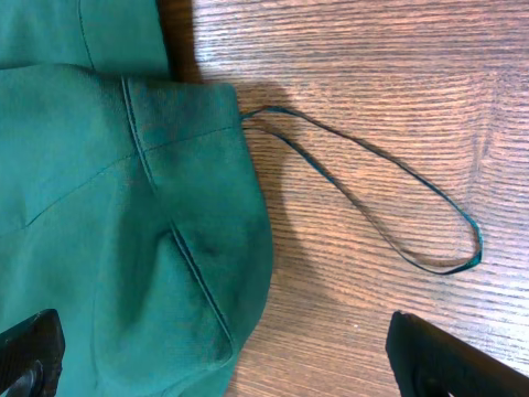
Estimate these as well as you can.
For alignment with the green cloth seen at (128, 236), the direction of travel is left.
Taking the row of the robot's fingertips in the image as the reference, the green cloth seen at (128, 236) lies above it.
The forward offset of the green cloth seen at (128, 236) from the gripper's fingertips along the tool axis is 2.4 inches.
